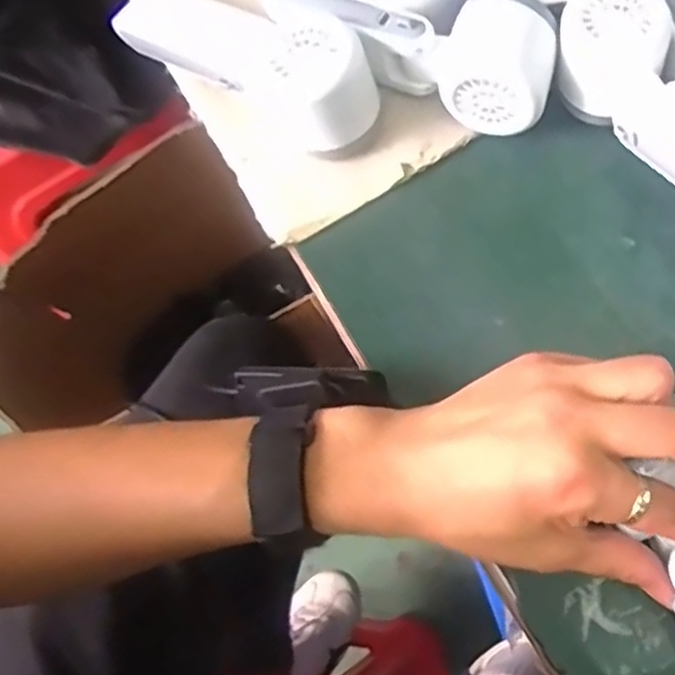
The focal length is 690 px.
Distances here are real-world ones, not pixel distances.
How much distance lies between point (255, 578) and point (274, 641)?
120 millimetres

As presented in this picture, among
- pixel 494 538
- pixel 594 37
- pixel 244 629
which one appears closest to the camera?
pixel 494 538

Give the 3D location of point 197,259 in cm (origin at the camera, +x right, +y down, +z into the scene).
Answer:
(-19.6, -11.5, 112.6)

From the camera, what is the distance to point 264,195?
1.399 feet

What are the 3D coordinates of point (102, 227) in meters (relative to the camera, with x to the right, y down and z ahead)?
(-0.271, -0.131, 0.930)

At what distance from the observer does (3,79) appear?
0.750 meters

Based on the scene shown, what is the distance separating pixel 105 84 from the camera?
0.732 metres

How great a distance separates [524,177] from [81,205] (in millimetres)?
595

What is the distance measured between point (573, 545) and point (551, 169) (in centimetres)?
22.6

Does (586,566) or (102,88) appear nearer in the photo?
(586,566)

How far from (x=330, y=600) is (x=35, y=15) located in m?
0.706

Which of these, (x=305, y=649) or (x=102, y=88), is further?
(x=305, y=649)

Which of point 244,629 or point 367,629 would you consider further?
point 367,629

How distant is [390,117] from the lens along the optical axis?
0.410m

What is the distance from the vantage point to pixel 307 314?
760 millimetres

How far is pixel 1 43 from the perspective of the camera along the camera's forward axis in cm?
68.7

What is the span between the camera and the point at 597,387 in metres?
0.257

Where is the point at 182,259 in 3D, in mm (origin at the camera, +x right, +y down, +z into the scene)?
(-216, -113, 1112)

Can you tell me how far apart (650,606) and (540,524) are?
0.106 metres

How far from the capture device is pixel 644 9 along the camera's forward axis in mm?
349

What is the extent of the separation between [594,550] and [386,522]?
8.7 cm

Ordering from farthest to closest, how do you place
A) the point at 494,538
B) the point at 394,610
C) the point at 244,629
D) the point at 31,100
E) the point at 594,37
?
the point at 394,610 → the point at 31,100 → the point at 244,629 → the point at 594,37 → the point at 494,538

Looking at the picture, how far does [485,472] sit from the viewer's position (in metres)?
0.259
